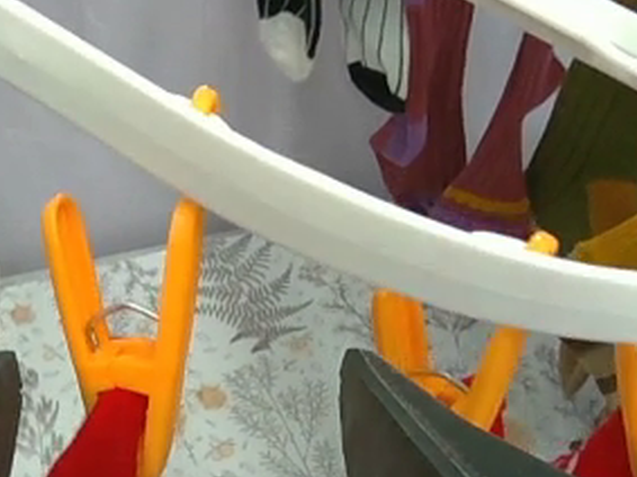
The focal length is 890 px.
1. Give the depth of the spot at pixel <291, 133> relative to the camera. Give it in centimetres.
75.2 centimetres.
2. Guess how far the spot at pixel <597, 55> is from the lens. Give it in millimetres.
220 millimetres.
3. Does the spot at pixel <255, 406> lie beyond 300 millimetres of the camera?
Yes.
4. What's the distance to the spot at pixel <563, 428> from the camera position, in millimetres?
655 millimetres.
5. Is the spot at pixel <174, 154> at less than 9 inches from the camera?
Yes.
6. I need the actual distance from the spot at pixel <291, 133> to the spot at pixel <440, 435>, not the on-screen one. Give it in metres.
0.657 metres.
